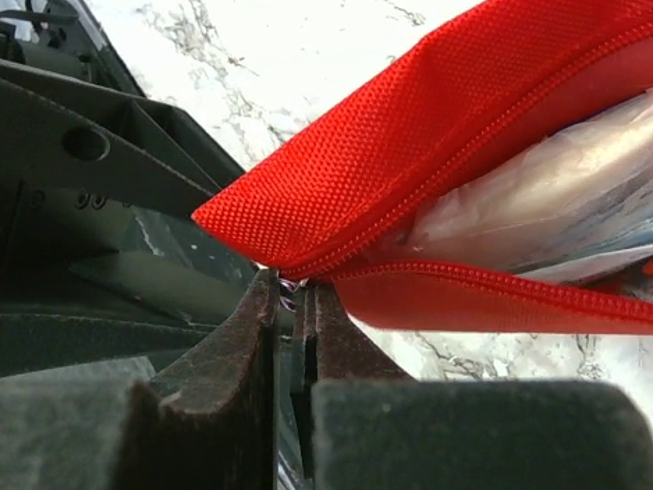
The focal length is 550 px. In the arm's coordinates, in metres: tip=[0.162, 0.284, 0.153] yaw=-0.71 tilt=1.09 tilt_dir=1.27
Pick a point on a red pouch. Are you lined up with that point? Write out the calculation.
Red pouch: at (649, 4)
Going straight down, the gripper lands at: (477, 265)
Offset right in the picture: about 0.085 m
Offset up in the picture: about 0.056 m
Picture right, in the arm's axes = (cos(yaw), sin(yaw)) = (cos(-0.71), sin(-0.71)) = (0.758, -0.652)
Picture up, in the arm's axes = (-sin(yaw), cos(yaw)) = (0.652, 0.758)
Move = offset right * picture right + offset up * picture up = 0.085 * (0.758, -0.652) + 0.056 * (0.652, 0.758) = (0.101, -0.013) m
New position = tip + move = (0.162, 0.284) + (0.101, -0.013) = (0.263, 0.271) m
Length of the move = sqrt(0.101^2 + (-0.013)^2) = 0.102 m
Lined up (within 0.02 m)? 0.102 >= 0.02, so no
